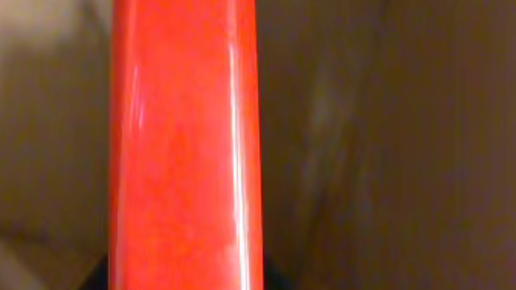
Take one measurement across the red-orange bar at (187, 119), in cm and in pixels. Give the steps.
True size ≈ 2.0 cm
Endpoints: (112, 119), (257, 119)
Size in pixels = 257 − 112 = 145 px
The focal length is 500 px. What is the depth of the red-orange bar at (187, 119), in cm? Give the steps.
Distance = focal length × true size / size in pixels = 500 × 2.0 / 145 = 6.9 cm
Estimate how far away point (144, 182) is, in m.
0.067
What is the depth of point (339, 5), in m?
0.146
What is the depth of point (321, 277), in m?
0.149
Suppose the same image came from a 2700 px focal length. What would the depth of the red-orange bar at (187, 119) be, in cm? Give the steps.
Distance = focal length × true size / size in pixels = 2700 × 2.0 / 145 = 37.2 cm
